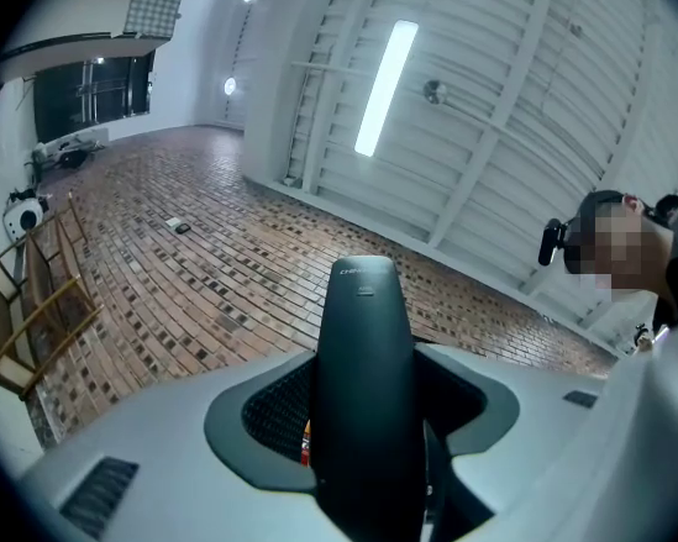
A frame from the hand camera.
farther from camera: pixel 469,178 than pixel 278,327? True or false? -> true
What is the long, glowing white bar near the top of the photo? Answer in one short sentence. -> It is a long strip light.
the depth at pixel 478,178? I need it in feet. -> The depth is 4.5 feet.
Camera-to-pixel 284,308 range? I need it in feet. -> I'd say 3.1 feet.
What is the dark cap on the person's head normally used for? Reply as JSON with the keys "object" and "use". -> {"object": "cap", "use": "covering the head and shading it from the sun"}
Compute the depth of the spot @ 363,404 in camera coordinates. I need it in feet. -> Estimated at 0.2 feet.
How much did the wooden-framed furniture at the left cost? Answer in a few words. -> Can't tell from the photo.
